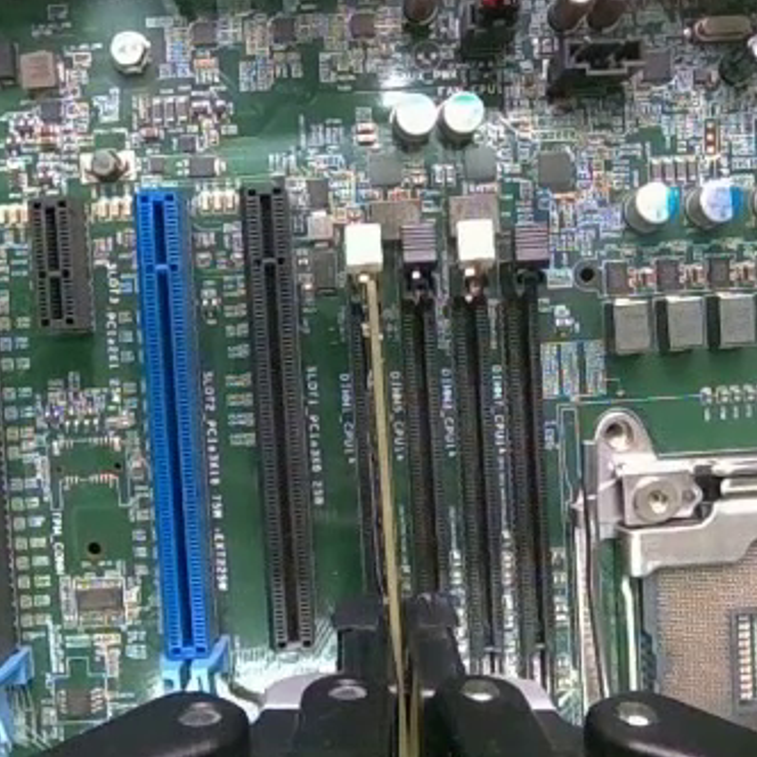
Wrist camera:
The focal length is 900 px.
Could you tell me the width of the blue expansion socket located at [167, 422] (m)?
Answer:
0.011m wide.
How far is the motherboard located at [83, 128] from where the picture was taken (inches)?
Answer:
I'd say 7.1in.
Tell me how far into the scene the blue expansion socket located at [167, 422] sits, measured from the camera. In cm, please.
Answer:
Approximately 17.4cm.
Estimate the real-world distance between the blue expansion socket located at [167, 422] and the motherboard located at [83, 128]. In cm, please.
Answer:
Close to 6.2cm.
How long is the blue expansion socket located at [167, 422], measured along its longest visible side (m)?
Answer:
It comes to about 0.091m.
